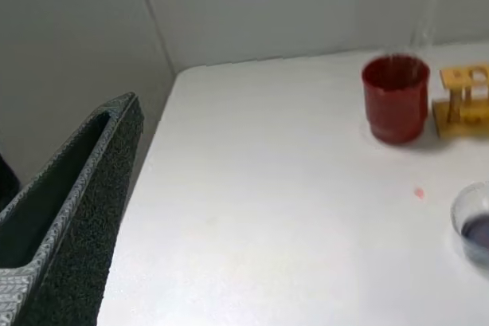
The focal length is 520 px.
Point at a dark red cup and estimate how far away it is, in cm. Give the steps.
Pixel: (394, 74)
Edge pixels: (395, 54), (395, 143)
Size in pixels = 143 - 54 = 89 px
Actual size ≈ 11.1 cm
Distance = focal length · actual size / size in pixels = 520 · 11.1 / 89 = 64.9 cm
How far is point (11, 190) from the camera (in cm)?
125.1
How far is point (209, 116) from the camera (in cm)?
74.1
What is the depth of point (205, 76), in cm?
82.3
